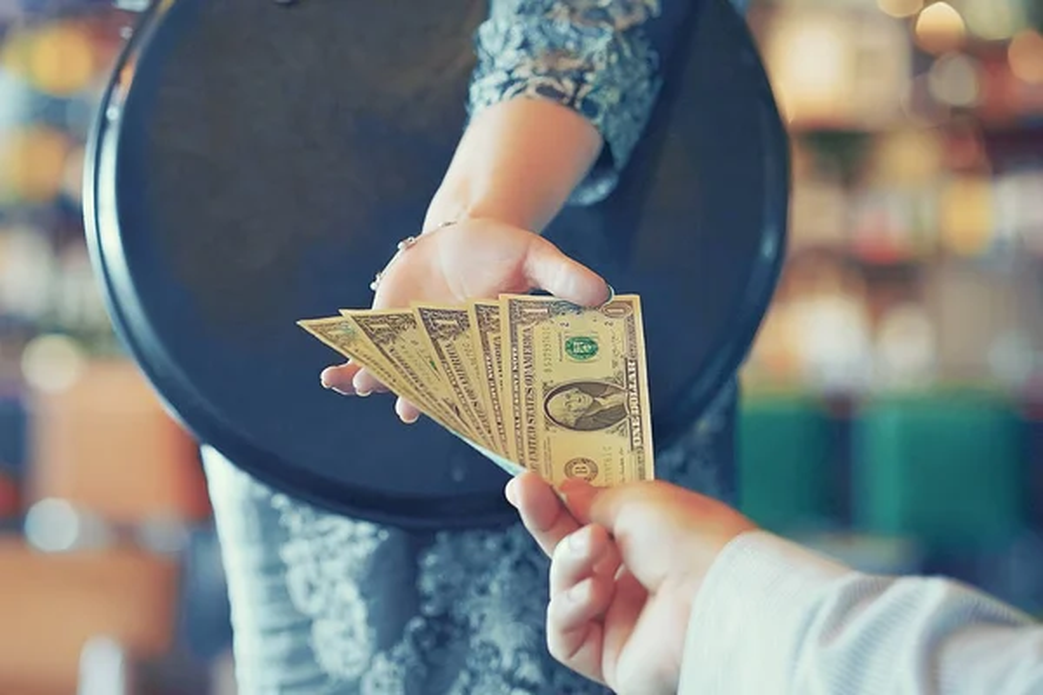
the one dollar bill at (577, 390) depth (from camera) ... 100.7 cm
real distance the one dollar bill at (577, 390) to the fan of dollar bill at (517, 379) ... 2.9 cm
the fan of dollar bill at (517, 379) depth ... 100.2 cm
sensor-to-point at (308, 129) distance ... 104.5 cm
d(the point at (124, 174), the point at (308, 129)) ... 9.1 cm
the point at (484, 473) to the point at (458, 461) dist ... 1.5 cm
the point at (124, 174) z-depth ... 102.3 cm
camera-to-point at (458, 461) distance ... 102.2 cm
